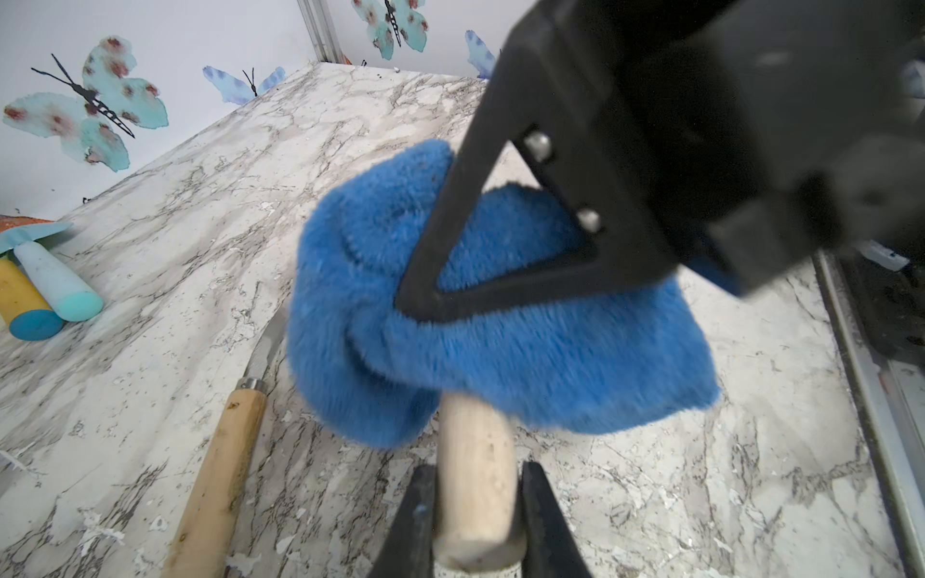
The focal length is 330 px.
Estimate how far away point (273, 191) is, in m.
0.353
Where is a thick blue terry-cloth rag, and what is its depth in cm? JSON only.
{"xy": [595, 364], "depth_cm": 9.2}
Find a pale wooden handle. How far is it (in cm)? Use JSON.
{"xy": [197, 555], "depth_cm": 15.1}
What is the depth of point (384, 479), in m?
0.182
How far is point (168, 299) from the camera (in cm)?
27.0
